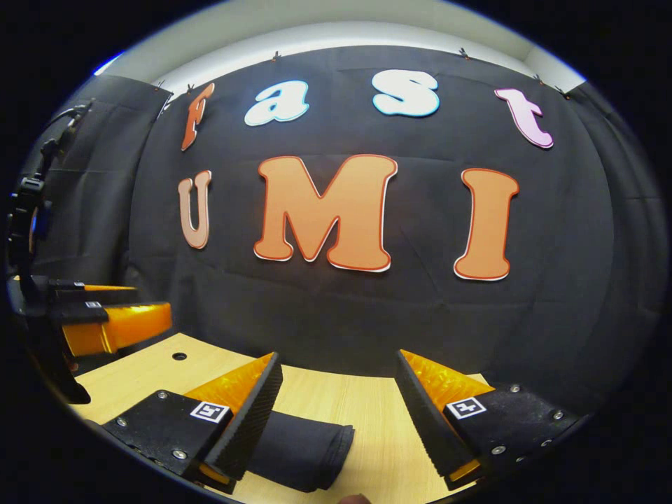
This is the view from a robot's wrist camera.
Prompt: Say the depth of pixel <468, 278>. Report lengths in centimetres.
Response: 46.5 cm

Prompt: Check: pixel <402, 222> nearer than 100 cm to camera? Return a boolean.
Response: true

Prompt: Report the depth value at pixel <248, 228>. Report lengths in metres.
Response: 0.585 m

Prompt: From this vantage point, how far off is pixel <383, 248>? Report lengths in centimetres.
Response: 49.7 cm

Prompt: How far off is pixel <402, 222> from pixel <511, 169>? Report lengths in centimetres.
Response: 35.7 cm

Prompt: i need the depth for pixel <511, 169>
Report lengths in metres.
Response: 0.410 m

